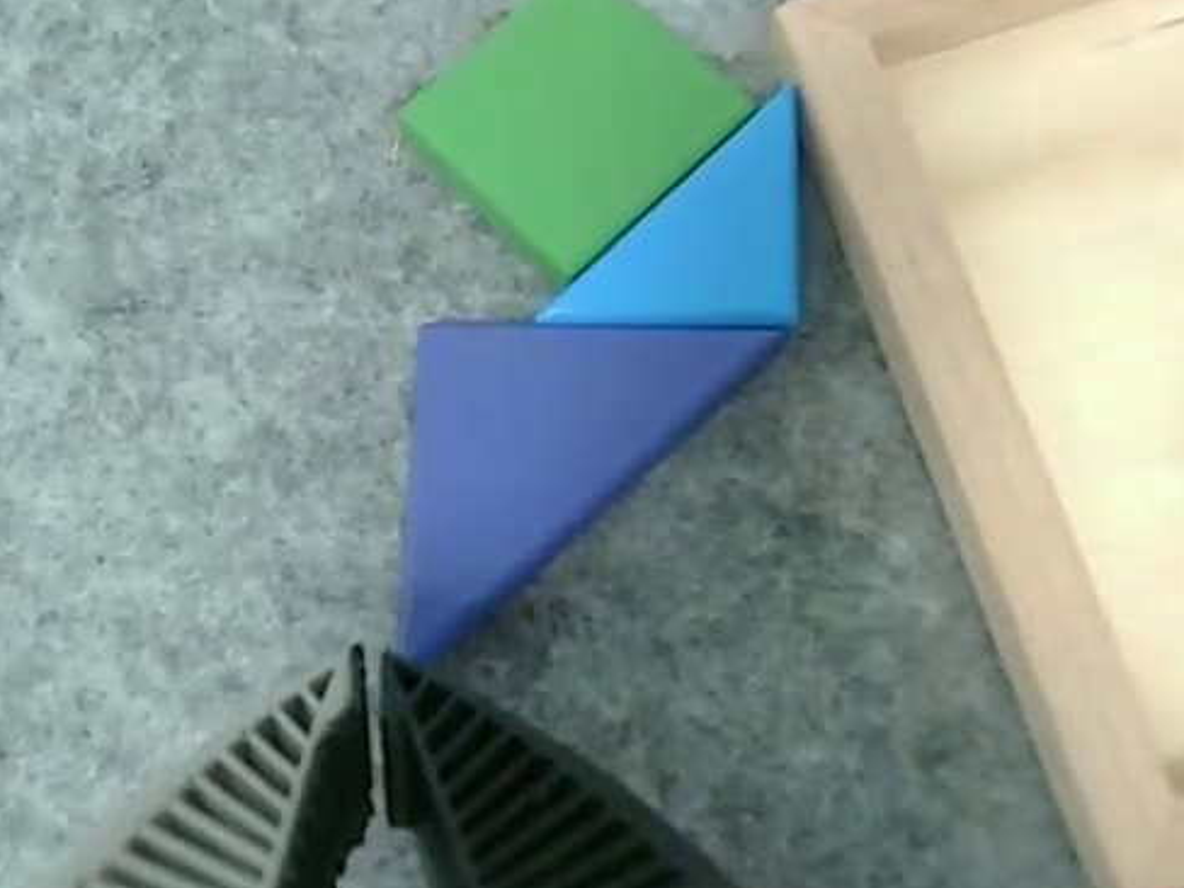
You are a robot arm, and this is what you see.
[request] If the dark blue triangle at pixel column 544, row 445 had to go to where the light blue triangle at pixel column 714, row 241 is, what would the move be in the camera's left/right, up/down and forward/back directions?
[reply] 2cm right, then 3cm up, then 0cm forward
[request] Is the width of the green square shorter than 8cm?
[reply] yes
[request] In image coordinates, must the green square move up or down to reach the dark blue triangle at pixel column 544, row 445?
[reply] down
